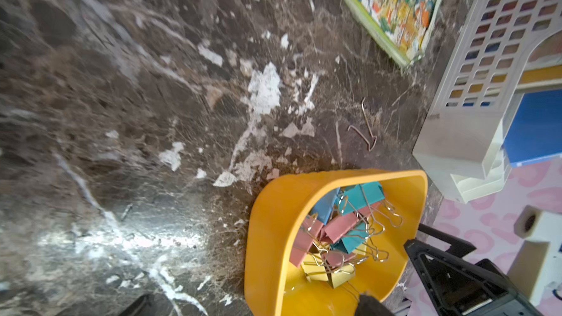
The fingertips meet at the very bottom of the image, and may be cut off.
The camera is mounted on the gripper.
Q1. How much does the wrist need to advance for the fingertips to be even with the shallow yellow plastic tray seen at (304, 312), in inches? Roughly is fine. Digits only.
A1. 4

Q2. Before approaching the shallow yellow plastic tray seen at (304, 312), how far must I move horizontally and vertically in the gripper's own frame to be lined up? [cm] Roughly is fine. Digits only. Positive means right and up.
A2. [6, -14]

